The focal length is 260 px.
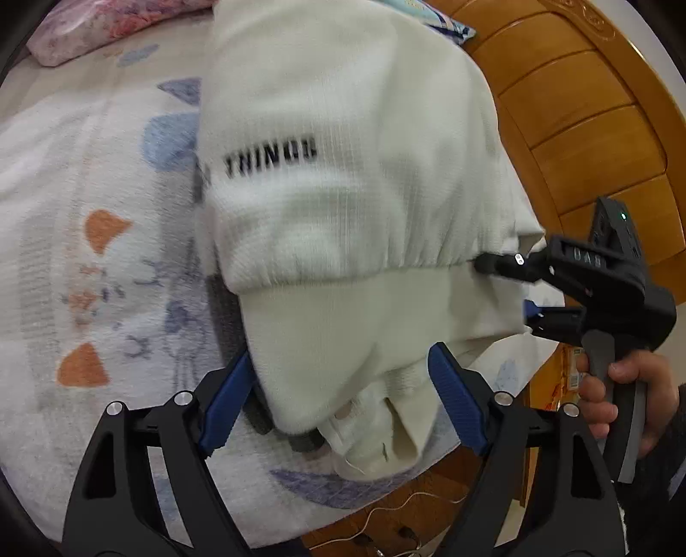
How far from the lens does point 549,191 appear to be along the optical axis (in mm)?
382

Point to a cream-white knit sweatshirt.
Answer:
[343,142]

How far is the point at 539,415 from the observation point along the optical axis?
5.6cm

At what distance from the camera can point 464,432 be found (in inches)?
2.71

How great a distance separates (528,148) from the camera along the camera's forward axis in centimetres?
39.0

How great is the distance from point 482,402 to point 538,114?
57.1 cm

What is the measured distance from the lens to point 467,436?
2.60 inches

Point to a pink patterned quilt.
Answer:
(86,30)

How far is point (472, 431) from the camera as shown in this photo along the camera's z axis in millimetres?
64

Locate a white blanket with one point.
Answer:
[86, 256]

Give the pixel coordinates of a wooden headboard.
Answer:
(578, 128)

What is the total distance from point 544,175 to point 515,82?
214 millimetres

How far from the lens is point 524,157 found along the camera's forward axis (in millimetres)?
403

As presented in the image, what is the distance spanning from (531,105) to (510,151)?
12.1cm

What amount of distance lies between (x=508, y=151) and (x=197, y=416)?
61.5 cm

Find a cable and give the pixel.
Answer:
(383, 509)

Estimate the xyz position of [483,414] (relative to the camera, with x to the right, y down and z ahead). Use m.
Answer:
(0.042, 0.041, 0.063)

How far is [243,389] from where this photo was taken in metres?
0.086

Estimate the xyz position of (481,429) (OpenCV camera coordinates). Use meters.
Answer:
(0.040, 0.045, 0.059)
